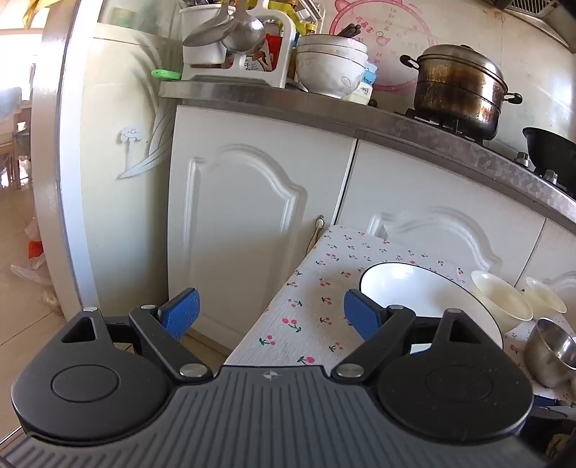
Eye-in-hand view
Which of the two, the utensil holder at [201, 55] or the surface at [460, 178], is further from the camera? The utensil holder at [201, 55].
what is distance between the steamer pot at [461, 83] and the surface at [246, 425]
In centimetres, please. 60.1 cm.
How much farther into the scene does the surface at [144, 152] lie than the surface at [446, 105]? In centimetres, please. 10.2 cm.
Please determine how far apart the surface at [364, 119] and the utensil holder at [201, 55] are. In centimetres, please. 29.5 cm.
distance the surface at [460, 178] and the surface at [118, 284]
In centimetres, please. 74.2 cm.
Depth of the surface at [364, 119] from the viewer? In centimetres, please. 32.8 cm.
